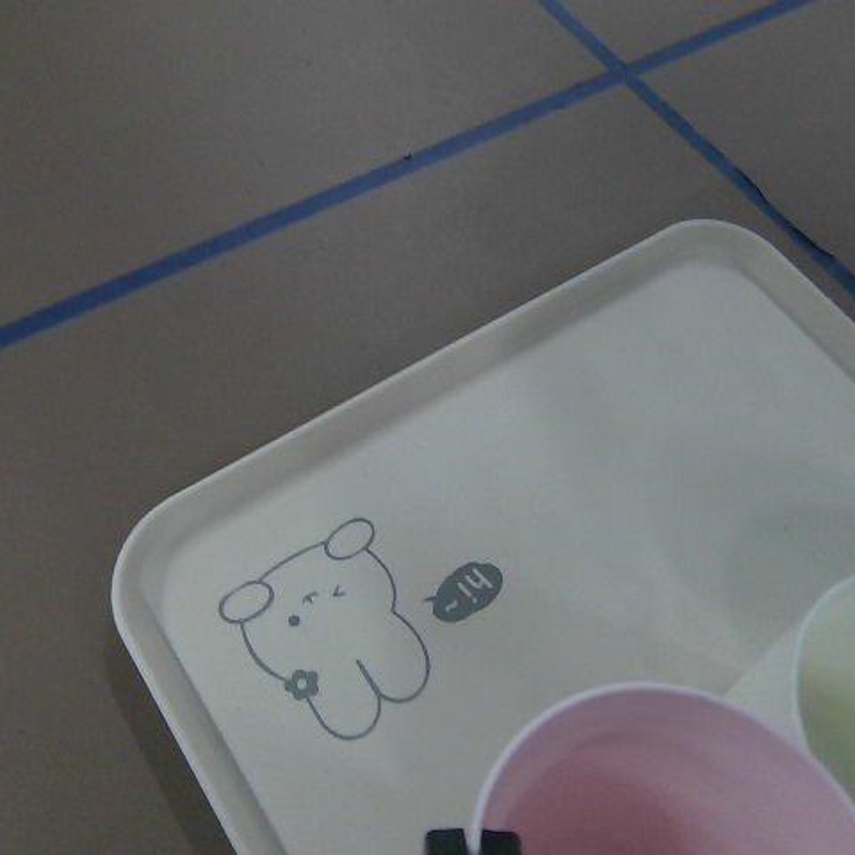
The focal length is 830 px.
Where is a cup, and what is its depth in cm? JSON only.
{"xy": [629, 770], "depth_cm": 19.0}
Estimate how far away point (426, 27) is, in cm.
48.2
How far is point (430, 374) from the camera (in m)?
0.355
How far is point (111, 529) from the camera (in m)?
0.307
